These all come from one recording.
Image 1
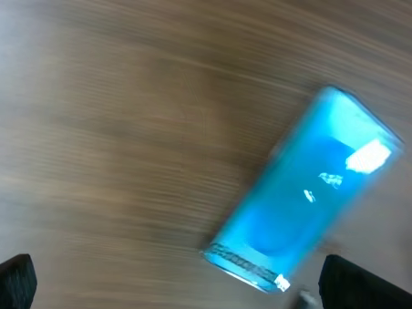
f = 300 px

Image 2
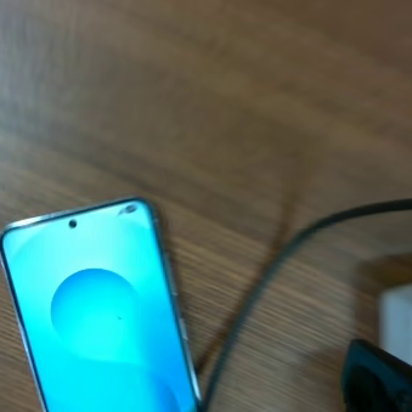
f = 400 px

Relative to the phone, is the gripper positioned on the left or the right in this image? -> Right
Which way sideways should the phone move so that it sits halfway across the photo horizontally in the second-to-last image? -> Left
